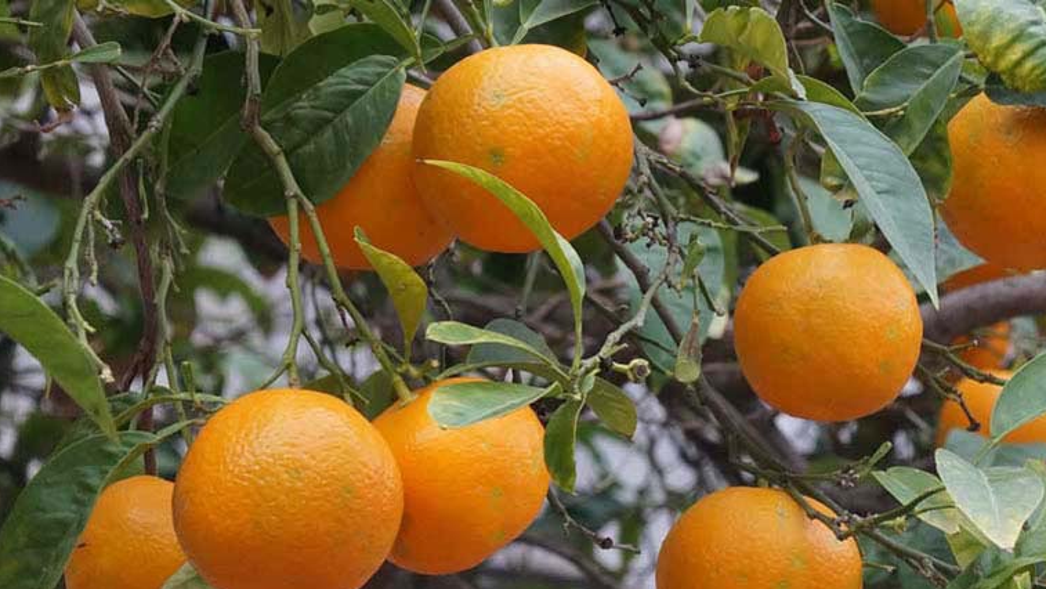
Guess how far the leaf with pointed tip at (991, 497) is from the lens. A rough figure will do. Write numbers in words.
thirty-three inches

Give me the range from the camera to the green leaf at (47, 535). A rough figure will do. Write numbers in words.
thirty-three inches

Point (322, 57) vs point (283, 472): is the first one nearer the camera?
no

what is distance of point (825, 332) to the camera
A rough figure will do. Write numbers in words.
thirty-five inches

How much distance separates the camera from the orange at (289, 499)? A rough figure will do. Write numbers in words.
thirty-one inches

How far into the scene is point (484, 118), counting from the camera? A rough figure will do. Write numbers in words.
thirty-four inches

